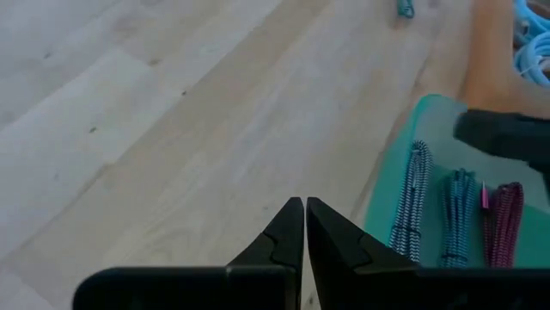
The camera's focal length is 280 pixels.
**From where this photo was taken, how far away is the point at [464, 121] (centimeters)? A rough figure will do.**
17 cm

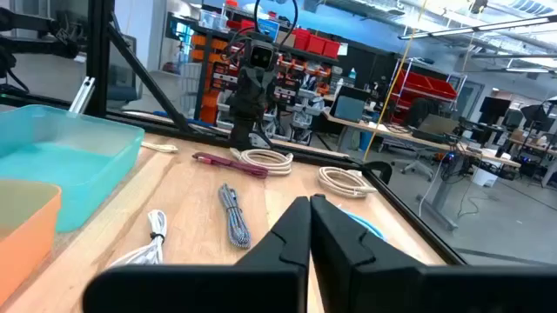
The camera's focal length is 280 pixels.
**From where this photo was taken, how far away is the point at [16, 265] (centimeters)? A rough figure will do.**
24 cm

